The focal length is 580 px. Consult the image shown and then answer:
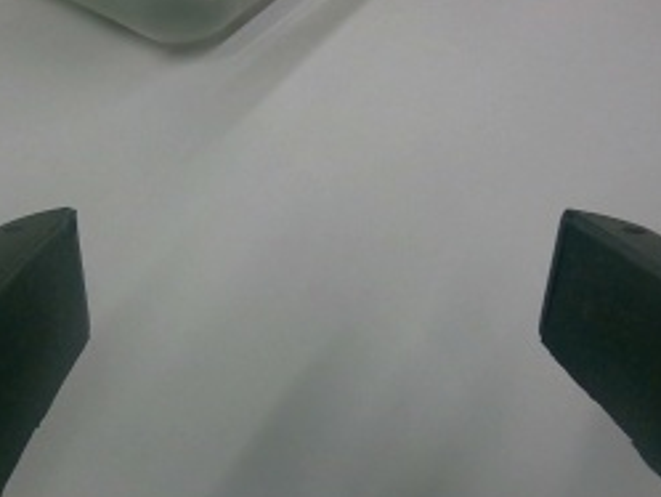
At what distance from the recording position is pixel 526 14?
21.7 centimetres

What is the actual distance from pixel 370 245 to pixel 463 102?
0.212 ft

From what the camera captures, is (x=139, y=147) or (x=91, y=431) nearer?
(x=91, y=431)

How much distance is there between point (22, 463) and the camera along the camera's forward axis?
0.129 m

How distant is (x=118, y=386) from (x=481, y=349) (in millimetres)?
90

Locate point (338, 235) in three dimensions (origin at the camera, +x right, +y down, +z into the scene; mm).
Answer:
(2, -4, 164)

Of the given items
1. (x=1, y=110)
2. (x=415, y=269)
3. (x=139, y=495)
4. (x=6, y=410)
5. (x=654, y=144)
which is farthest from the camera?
(x=1, y=110)

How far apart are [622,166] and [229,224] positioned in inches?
4.54

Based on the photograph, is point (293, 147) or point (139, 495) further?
point (293, 147)

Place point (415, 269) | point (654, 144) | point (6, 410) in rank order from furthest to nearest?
point (654, 144) → point (415, 269) → point (6, 410)

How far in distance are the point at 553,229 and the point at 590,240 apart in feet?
0.245

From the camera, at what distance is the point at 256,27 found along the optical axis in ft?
0.722

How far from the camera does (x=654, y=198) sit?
0.168 m

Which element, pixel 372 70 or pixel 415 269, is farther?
pixel 372 70

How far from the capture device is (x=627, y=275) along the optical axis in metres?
0.085

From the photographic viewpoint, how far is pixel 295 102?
0.196 meters

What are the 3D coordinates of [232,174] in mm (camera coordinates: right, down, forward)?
(-31, -23, 179)

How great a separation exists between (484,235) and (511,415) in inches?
1.99

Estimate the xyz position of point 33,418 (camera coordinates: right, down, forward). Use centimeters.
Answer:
(-4.3, 2.5, 7.9)

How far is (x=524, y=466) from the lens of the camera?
0.127m

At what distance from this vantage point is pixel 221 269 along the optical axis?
159 mm

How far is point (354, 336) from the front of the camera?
0.479 feet

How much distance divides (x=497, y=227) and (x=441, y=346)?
4.1 centimetres
